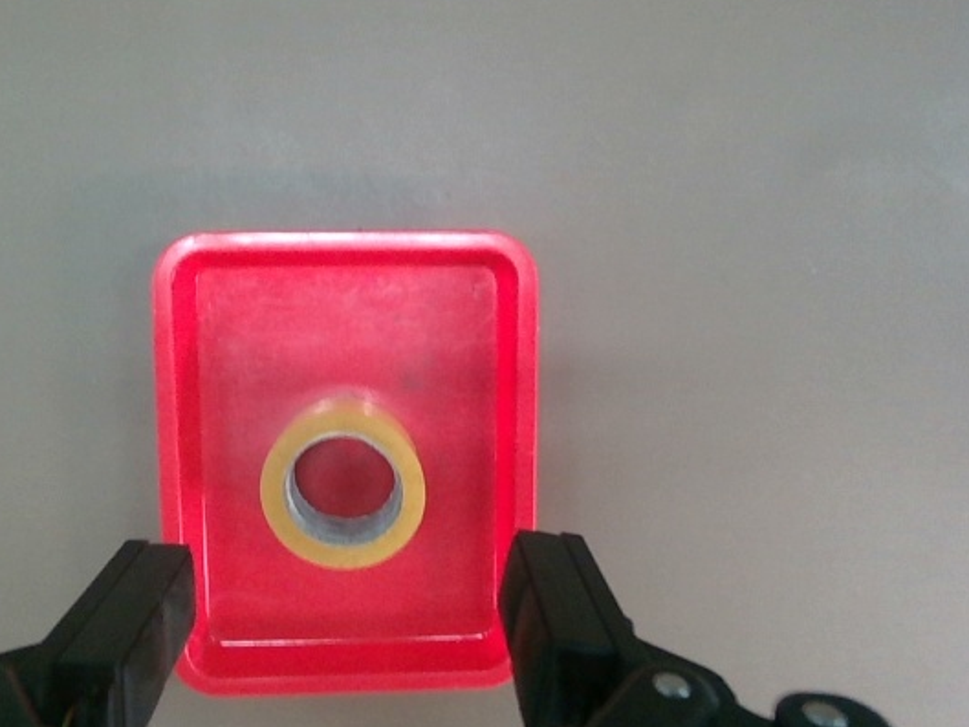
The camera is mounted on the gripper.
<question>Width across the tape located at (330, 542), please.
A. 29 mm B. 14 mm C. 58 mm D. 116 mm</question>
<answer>D.</answer>
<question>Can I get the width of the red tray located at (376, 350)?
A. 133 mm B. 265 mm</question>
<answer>B.</answer>
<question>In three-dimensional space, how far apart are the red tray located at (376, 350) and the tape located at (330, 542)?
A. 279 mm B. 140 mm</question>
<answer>B.</answer>
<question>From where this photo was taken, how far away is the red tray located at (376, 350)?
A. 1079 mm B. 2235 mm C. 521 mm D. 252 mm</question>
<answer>C.</answer>
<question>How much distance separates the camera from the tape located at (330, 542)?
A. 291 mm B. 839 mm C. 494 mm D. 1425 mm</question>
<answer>C.</answer>
